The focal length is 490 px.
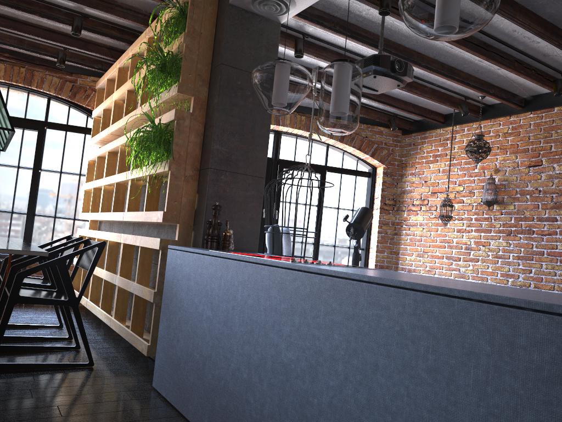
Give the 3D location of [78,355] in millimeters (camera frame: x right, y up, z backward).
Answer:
(-1418, -989, -3404)

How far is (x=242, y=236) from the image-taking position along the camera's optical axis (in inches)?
125

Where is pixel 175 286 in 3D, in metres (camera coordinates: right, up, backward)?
(-0.59, -0.40, -2.73)

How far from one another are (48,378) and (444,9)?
280 centimetres

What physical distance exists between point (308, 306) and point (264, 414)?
48 centimetres

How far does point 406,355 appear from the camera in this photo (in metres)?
1.28

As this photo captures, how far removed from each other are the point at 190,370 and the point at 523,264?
12.9 feet

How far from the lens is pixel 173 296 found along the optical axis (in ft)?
8.96

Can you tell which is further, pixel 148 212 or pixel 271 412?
pixel 148 212

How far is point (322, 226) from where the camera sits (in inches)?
1738

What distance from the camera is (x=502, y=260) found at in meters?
5.21

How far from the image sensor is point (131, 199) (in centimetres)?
384

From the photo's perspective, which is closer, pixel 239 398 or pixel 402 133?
pixel 239 398

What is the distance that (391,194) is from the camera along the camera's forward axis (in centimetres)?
661

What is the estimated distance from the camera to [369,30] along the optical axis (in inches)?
157

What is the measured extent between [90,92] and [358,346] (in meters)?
5.17

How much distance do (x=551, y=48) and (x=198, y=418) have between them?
12.7 ft

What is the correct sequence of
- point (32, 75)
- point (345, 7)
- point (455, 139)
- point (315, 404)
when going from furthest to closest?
point (455, 139), point (32, 75), point (345, 7), point (315, 404)

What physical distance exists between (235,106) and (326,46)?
1.65 metres

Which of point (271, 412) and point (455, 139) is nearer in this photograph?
point (271, 412)

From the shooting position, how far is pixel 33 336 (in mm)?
3691

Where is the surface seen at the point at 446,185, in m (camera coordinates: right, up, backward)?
(2.03, 0.34, -5.96)

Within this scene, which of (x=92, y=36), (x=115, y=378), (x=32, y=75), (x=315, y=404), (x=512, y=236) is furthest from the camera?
(x=32, y=75)
